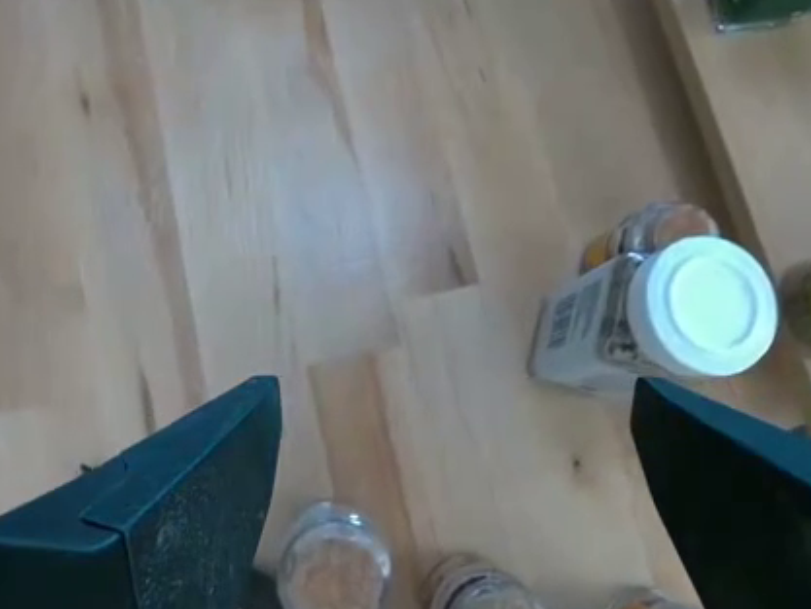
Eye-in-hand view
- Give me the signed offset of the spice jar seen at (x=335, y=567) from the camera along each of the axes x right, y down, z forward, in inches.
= [-0.9, 3.6, 8.2]
